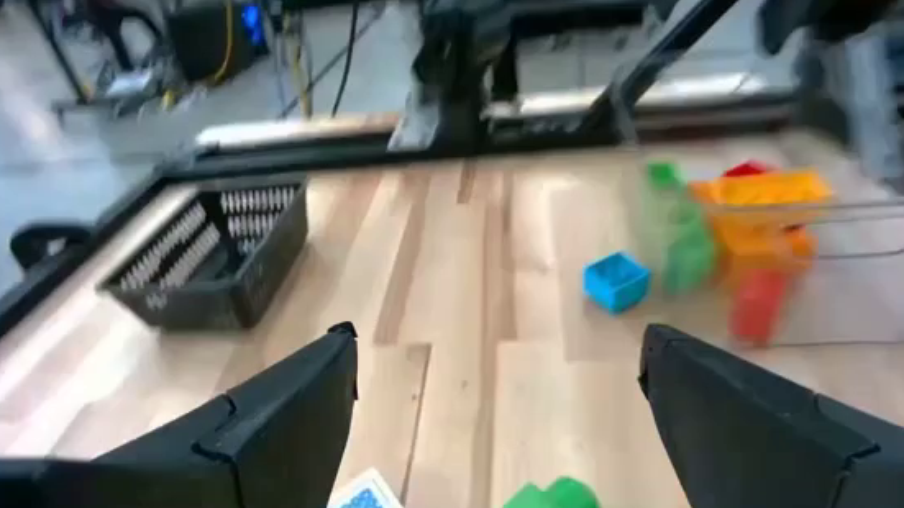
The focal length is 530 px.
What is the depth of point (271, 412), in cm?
6.8
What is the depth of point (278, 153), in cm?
63.6
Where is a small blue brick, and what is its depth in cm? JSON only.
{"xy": [616, 282], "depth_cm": 35.5}
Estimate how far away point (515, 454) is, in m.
0.281
